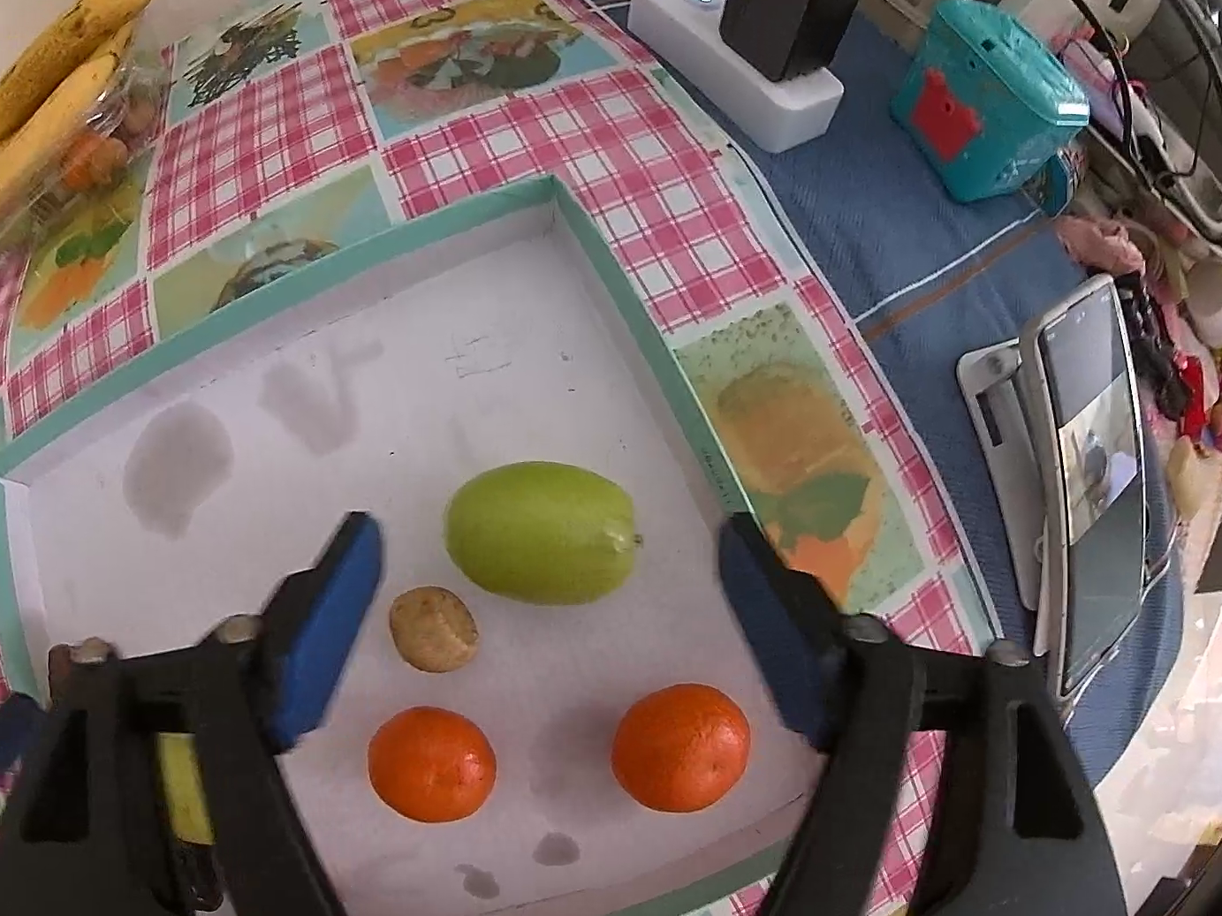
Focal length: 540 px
Pushing the white power strip to the green fruit @ (531,530) moves it, in depth from the camera, closer
The way the white power strip must go, vertically in the frame, to land at the green fruit @ (531,530) is down.
